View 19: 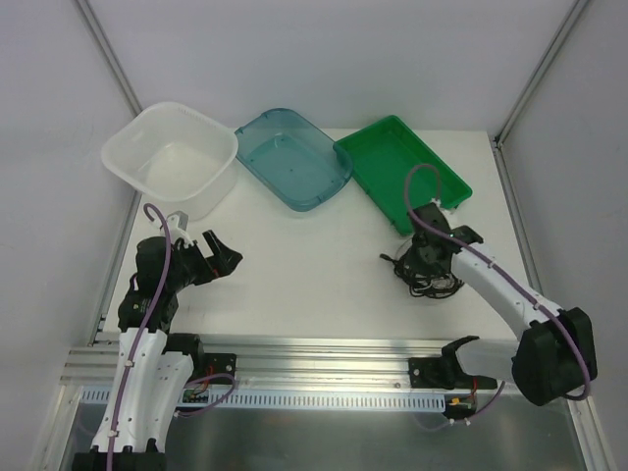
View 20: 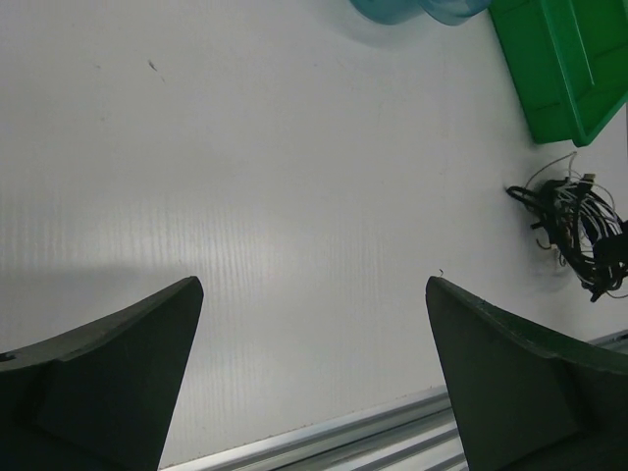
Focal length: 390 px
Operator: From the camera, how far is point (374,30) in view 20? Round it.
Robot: The depth is 37 cm.
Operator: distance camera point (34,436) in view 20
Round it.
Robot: It's roughly 7 cm from the lens.
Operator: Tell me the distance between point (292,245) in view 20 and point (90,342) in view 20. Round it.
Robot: My estimate is 23 cm.
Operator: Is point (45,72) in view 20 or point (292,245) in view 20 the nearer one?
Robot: Point (45,72) in view 20 sits closer.
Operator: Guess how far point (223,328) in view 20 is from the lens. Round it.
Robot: Approximately 28 cm.
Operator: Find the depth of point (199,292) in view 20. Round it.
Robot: 15 cm or so.
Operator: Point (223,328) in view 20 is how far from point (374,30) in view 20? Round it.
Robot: Somewhere around 31 cm.
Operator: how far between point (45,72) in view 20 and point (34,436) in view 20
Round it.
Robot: Straight line: 24 cm.
